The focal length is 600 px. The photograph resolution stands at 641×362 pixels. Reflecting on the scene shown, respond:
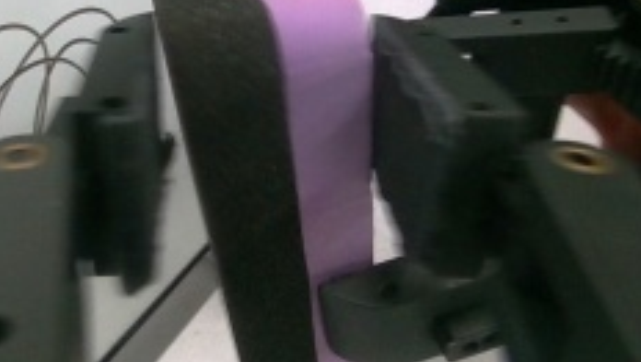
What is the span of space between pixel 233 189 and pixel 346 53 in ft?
0.093

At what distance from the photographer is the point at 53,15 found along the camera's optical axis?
16.7cm

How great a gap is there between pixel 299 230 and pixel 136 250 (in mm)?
31

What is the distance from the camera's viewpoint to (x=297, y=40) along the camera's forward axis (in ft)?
0.287

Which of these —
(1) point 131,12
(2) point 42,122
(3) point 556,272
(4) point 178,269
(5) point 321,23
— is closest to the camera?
(3) point 556,272

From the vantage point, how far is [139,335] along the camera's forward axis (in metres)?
0.223

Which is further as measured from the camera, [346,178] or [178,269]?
[178,269]

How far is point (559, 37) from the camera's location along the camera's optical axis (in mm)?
152

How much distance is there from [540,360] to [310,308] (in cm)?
4.9

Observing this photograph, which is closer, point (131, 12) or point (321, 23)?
point (321, 23)

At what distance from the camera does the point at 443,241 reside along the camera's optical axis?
0.087 metres

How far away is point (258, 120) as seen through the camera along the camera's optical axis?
0.092 m

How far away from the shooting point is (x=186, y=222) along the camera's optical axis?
0.213 metres

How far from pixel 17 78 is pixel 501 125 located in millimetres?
137

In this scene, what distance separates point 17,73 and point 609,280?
0.508 ft

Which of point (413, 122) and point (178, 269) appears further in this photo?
point (178, 269)

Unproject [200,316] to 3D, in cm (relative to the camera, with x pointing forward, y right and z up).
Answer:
(23.5, -4.7, -5.3)

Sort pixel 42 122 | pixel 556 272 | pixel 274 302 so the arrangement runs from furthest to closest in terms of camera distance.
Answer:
pixel 42 122
pixel 274 302
pixel 556 272

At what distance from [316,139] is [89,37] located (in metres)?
0.115

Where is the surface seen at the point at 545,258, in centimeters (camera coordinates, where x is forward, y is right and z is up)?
(7.0, 2.4, -0.8)

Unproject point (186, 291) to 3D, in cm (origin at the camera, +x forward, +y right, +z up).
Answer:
(23.9, -5.4, -4.4)

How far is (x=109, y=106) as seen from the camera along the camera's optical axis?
3.20 inches

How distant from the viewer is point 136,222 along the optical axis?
8.2 cm
